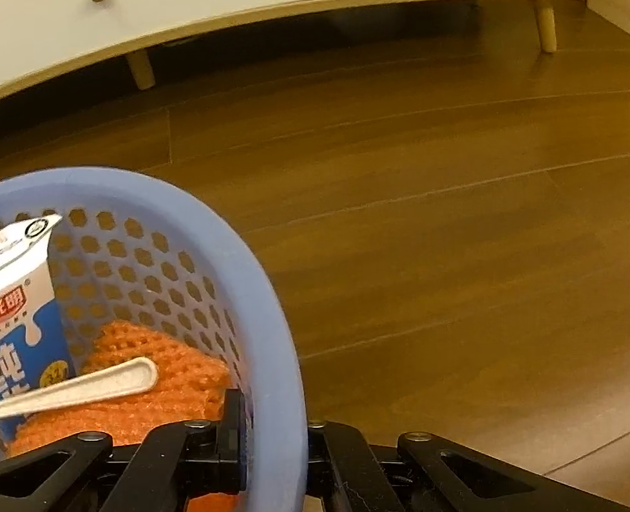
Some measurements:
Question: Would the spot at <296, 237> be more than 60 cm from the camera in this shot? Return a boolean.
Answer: False

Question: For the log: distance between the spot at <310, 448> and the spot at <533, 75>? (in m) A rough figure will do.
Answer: Around 0.71 m.

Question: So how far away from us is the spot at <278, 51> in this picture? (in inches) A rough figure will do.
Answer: Roughly 27 in.

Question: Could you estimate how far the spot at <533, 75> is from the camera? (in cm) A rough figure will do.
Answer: 64 cm or so.

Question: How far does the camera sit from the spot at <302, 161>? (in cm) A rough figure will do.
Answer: 52 cm from the camera.

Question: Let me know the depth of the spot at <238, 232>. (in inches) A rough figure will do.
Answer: 18 in, roughly.

